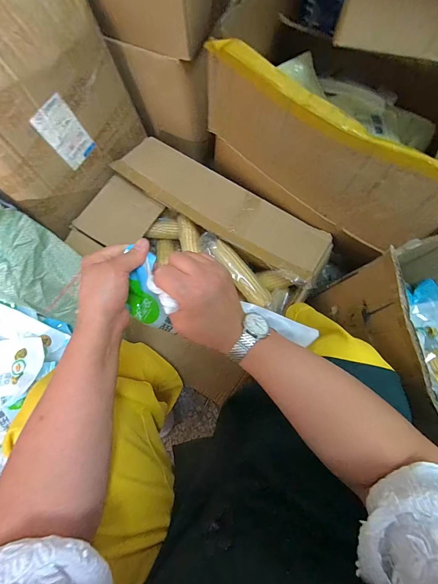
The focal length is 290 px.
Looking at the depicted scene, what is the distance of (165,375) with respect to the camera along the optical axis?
1.834 feet

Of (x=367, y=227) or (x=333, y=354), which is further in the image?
(x=367, y=227)

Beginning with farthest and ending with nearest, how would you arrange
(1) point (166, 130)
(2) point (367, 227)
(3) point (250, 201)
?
(1) point (166, 130)
(3) point (250, 201)
(2) point (367, 227)

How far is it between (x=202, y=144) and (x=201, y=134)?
8.5 centimetres

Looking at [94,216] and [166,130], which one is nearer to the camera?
[94,216]

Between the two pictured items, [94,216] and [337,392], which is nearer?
[337,392]

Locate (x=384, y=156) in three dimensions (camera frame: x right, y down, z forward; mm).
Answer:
(265, -216, 468)

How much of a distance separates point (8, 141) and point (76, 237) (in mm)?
227

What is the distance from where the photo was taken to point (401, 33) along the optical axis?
498 mm

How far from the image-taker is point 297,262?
69.4 centimetres

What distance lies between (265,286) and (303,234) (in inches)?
5.90

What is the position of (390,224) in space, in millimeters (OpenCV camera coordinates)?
(343, -135, 586)

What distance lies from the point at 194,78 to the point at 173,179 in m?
0.214

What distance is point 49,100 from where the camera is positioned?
21.09 inches

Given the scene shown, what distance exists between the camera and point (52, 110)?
1.793 ft

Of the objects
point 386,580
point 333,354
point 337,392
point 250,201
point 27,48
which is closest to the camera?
point 386,580

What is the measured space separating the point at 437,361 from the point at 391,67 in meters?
0.659

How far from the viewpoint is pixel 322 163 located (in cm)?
53.1

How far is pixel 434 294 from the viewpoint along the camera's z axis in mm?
655

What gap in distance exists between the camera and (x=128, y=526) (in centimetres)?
31.7

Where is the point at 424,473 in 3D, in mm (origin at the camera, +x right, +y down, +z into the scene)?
(164, 145, 233)

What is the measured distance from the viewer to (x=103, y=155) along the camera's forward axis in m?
0.696

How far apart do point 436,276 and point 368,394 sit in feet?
1.574
